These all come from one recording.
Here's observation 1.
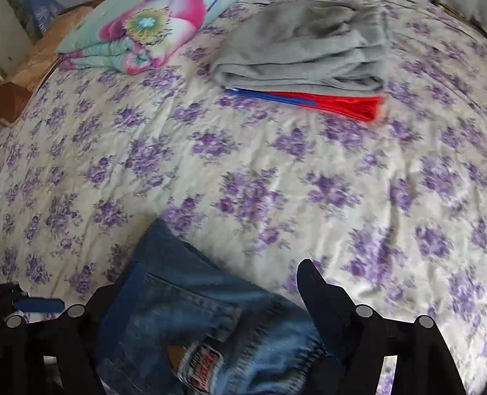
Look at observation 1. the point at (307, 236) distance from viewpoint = 0.24 m.
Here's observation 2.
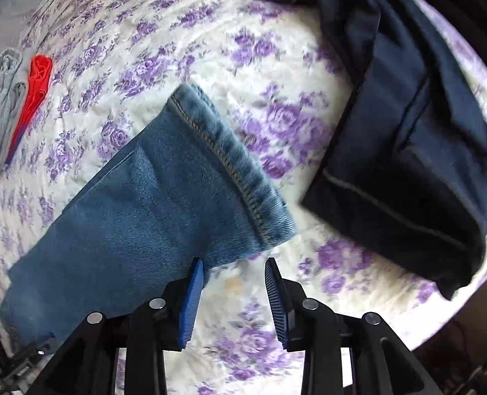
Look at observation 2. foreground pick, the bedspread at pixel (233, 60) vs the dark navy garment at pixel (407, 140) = The dark navy garment.
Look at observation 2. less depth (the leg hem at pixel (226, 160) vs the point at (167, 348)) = The point at (167, 348).
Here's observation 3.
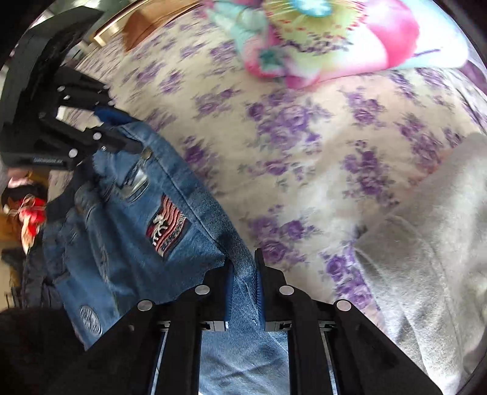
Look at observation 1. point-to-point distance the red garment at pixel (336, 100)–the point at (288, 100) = 0.07 m.
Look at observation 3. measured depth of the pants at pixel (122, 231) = 0.16 m.
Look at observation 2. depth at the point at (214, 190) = 0.14 m.
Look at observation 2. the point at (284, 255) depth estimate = 0.14 m.
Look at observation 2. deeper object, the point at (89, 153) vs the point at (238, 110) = The point at (89, 153).
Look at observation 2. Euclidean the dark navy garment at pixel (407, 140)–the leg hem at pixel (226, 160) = 0.12 m.
